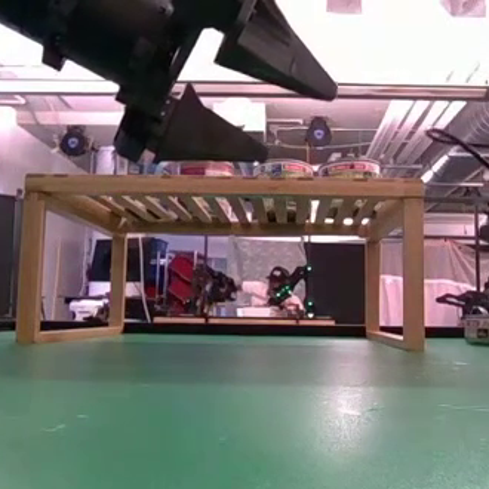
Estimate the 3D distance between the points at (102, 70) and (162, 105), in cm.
6.5
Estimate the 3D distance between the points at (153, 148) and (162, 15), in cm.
10.3
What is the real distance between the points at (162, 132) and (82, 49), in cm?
7.9
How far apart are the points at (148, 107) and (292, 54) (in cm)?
10.1
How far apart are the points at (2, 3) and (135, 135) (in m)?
0.100
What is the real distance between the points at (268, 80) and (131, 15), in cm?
7.6
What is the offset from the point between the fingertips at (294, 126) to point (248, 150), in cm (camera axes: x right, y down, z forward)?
-3.2, 0.9, 2.7
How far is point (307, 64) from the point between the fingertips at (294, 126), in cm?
5.5
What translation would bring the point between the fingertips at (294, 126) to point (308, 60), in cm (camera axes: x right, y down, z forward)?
0.8, -2.2, -4.9
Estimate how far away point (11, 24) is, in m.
0.246
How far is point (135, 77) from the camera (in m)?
0.261
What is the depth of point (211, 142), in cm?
33.1
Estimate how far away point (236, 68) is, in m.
0.242
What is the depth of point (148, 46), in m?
0.248
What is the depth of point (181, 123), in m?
0.327
